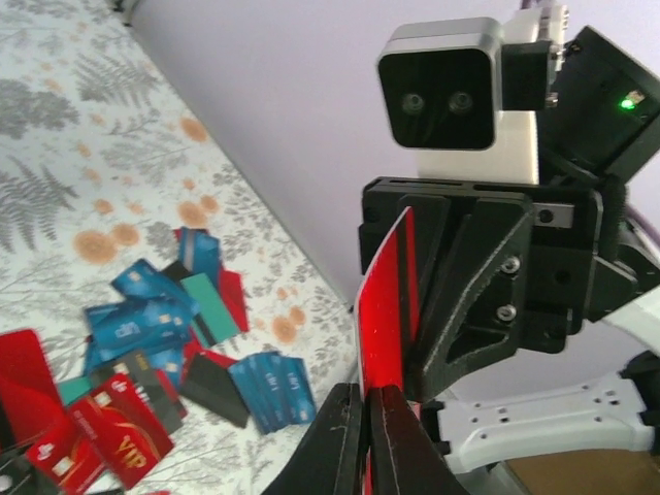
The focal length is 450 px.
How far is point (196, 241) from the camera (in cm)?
56.7
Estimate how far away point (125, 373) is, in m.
0.405
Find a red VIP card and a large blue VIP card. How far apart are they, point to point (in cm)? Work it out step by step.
Red VIP card: pixel (111, 415), depth ≈ 38.1 cm
Large blue VIP card: pixel (200, 246), depth ≈ 56.6 cm
Offset across the image ≈ 14.5 cm
Depth offset = 56.6 - 38.1 = 18.5 cm
Distance = √(offset across the image² + depth offset²) = √(14.5² + 18.5²) = 23.5 cm
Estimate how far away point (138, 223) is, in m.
0.518
